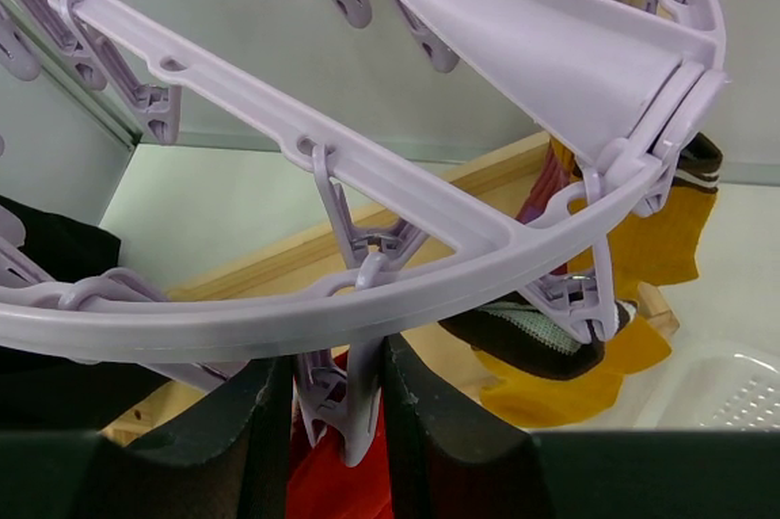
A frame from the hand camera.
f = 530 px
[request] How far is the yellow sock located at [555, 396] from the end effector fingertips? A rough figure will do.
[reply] 29 centimeters.
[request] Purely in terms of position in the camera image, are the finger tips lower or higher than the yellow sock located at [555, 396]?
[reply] Higher.
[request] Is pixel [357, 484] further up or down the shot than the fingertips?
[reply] Down.
